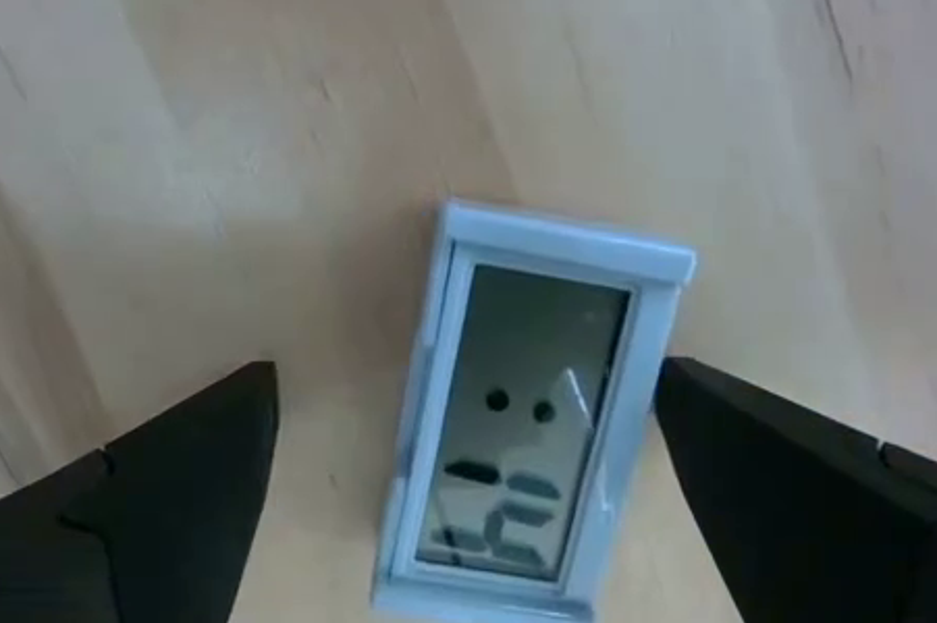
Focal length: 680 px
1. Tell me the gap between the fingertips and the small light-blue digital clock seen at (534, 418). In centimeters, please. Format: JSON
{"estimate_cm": 1}
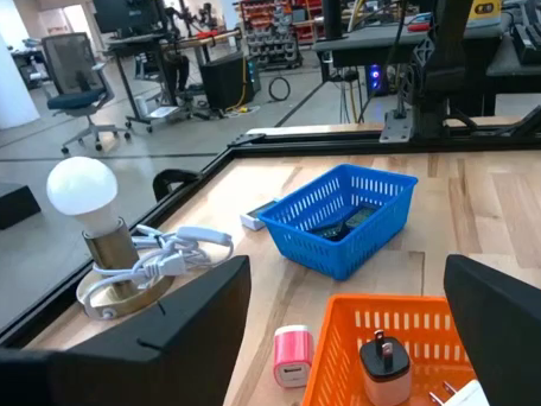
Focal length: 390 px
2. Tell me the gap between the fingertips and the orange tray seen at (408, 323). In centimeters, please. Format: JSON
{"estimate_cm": 18}
